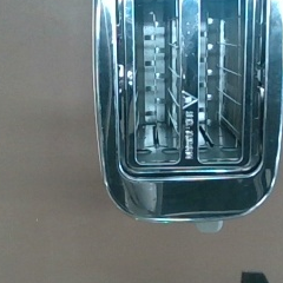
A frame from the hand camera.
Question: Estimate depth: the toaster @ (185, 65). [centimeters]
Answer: 36.8cm

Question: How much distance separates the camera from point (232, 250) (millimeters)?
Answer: 599mm

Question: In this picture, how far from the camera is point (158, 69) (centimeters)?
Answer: 43.4cm

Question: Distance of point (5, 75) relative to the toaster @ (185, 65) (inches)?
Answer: 10.4in

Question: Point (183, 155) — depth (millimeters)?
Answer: 386mm

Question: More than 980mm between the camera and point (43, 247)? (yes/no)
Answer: No

